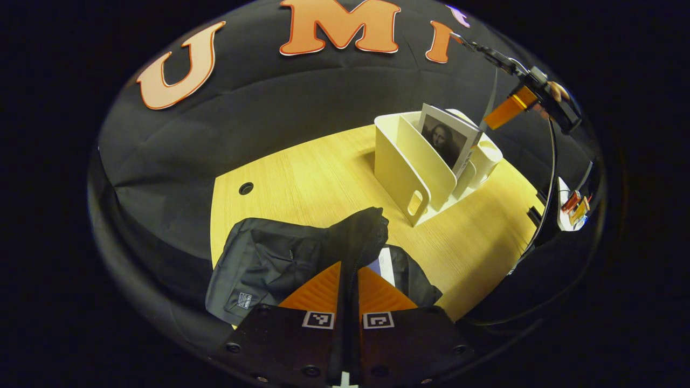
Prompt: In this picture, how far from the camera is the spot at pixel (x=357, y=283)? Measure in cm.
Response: 10.5

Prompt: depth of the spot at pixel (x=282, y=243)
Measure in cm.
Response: 33.7

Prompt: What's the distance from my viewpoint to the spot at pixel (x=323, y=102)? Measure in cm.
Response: 50.0

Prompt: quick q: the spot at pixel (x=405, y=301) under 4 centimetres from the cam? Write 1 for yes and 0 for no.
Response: 0

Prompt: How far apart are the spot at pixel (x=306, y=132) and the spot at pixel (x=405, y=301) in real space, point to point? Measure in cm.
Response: 64.3

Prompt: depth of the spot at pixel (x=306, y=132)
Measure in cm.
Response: 59.0

